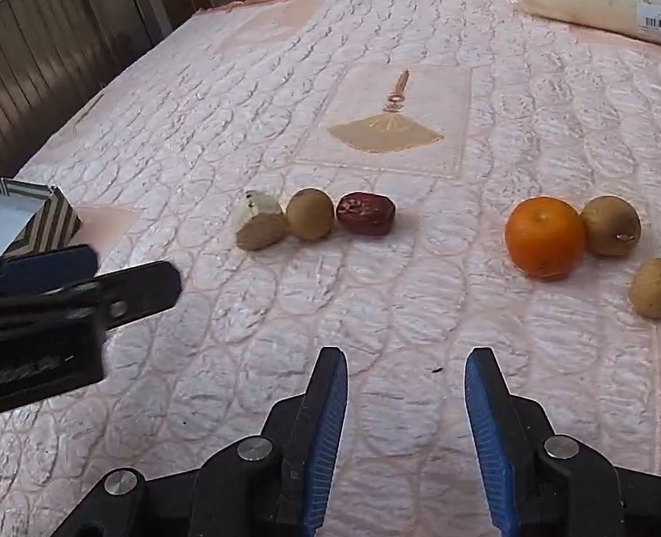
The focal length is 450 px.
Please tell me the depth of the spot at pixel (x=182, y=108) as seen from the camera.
The spot at pixel (x=182, y=108) is at a depth of 37.9 cm.
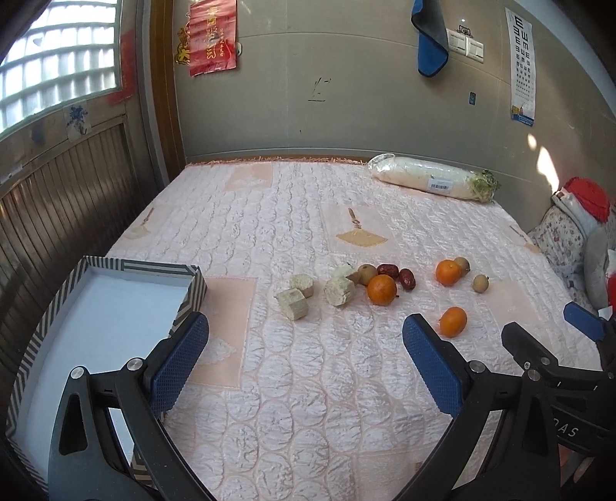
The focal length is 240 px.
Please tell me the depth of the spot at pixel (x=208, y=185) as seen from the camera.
The spot at pixel (x=208, y=185) is at a depth of 48.5 cm.
